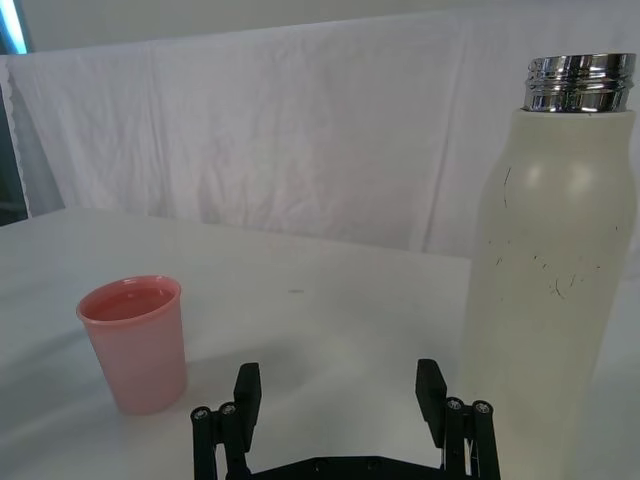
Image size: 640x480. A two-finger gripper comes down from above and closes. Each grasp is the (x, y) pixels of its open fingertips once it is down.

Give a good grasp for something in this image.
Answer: [[68, 351], [201, 315]]

